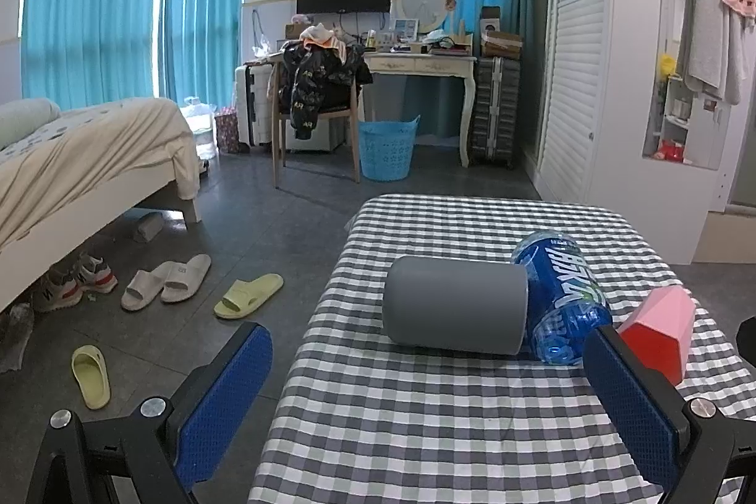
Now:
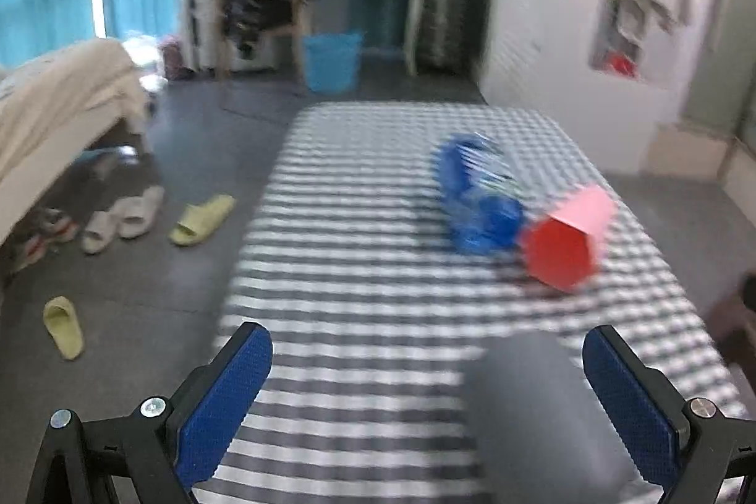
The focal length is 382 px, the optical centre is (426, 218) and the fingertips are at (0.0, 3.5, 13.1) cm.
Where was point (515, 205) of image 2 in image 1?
[601, 310]
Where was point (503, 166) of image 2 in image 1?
[587, 266]
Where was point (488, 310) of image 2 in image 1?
[569, 424]
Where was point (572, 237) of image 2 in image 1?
[661, 344]
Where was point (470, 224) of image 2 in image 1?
[555, 332]
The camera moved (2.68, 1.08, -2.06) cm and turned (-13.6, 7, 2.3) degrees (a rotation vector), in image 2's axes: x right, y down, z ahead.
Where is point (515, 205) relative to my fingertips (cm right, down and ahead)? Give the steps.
Same point in image 1: (601, 310)
Lens distortion: too large to triangulate
Depth by eye ≈ 29.1 cm
Right of the camera ≈ 6.9 cm
Down from the camera ≈ -1.1 cm
Offset = (right, down, depth) - fingertips = (6.9, -1.1, 29.1) - (0.0, 3.5, 13.1) = (6.9, -4.6, 16.0) cm
If I closed now, would that point be between the fingertips? no
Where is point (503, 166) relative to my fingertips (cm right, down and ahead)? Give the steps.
Same point in image 1: (587, 266)
Lens distortion: too large to triangulate
Depth by eye ≈ 32.2 cm
Right of the camera ≈ 6.6 cm
Down from the camera ≈ -4.5 cm
Offset = (right, down, depth) - fingertips = (6.6, -4.5, 32.2) - (0.0, 3.5, 13.1) = (6.6, -8.0, 19.1) cm
If I closed now, would that point be between the fingertips? no
